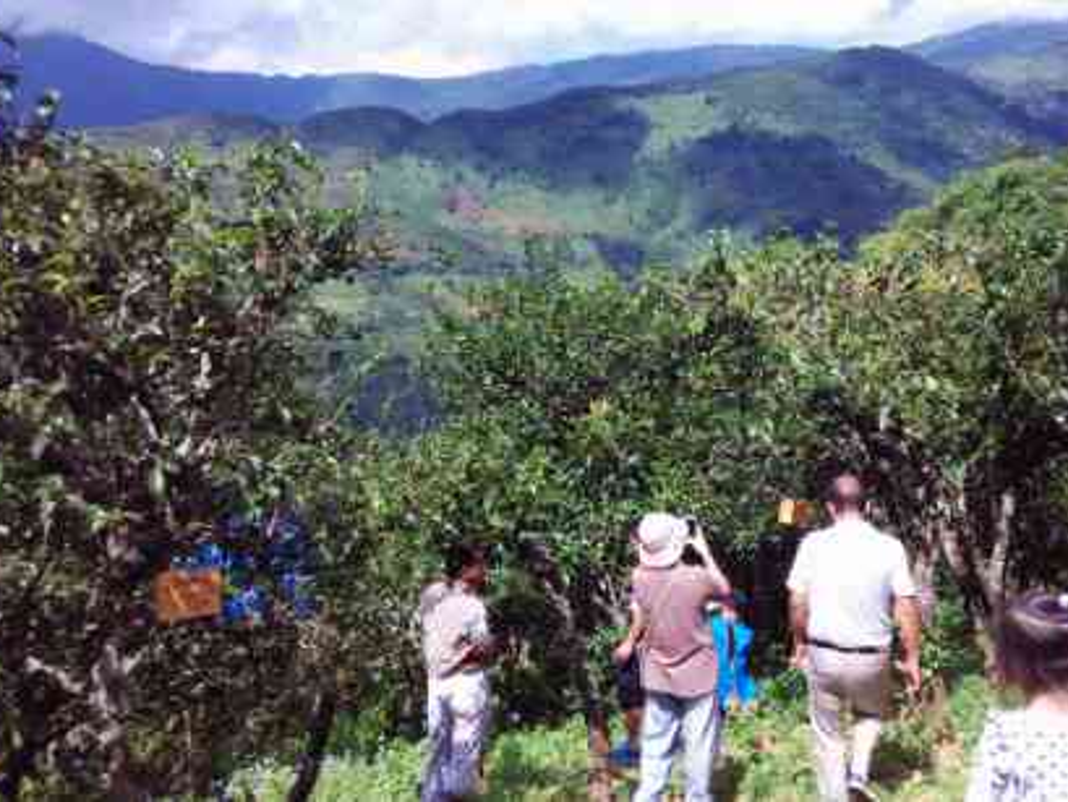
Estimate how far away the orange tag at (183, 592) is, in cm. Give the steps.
Opposite edges: (151, 593), (223, 593)
Physical span ≈ 36.4 cm
Span in pixels = 223 - 151 = 72 px
Focal length ≈ 1060 px
Depth = focal length · physical span / span in pixels = 1060 · 36.4 / 72 = 535.9 cm
